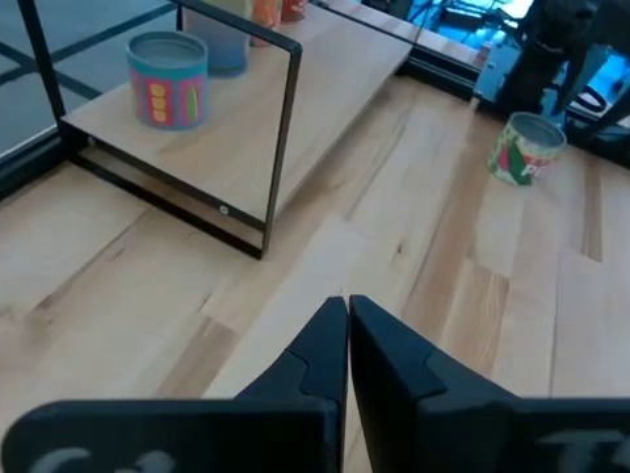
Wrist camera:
Operator: For this image, determine the depth of the can seen at (529, 146). I need it in metres. Digits only.
Robot: 0.456
Operator: Compute the depth of the wooden plank seen at (217, 157) in camera coordinates. I need it in metres. Digits only.
Robot: 0.355
Operator: open gripper how much for the can seen at (529, 146) (metres)? Digits only.
Robot: 0.061
